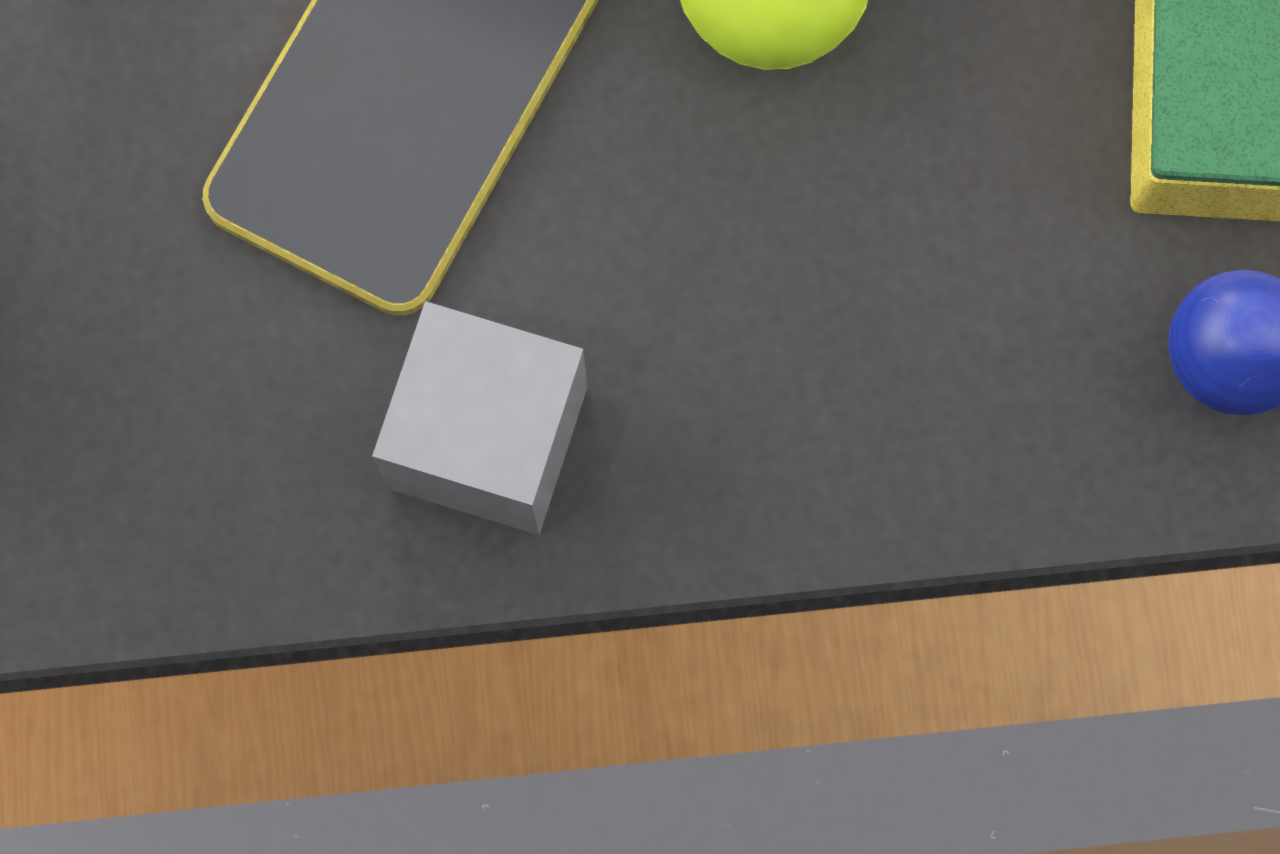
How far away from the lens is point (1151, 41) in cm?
77.8

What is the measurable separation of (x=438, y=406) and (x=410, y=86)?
11.8cm

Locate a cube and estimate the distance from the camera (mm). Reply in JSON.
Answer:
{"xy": [481, 417], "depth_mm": 738}

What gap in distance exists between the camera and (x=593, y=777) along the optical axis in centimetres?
40.7

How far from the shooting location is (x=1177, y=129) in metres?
0.763

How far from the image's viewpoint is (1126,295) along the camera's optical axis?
31.26 inches

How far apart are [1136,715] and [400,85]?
17.57 inches

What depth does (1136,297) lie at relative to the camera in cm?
79.4

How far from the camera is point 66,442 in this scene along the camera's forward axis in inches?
30.92

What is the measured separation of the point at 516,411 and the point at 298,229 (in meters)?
0.103

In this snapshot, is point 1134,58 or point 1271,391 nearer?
point 1271,391

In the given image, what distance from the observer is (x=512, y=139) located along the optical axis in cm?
79.8

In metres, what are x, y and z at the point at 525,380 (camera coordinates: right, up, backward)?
(-0.032, 0.013, -0.740)

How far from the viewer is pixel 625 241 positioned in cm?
79.8

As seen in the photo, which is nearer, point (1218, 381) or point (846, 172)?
point (1218, 381)

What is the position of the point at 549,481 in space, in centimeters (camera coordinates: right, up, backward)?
(-2.6, -1.6, -76.0)

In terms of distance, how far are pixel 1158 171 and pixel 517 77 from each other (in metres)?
0.196
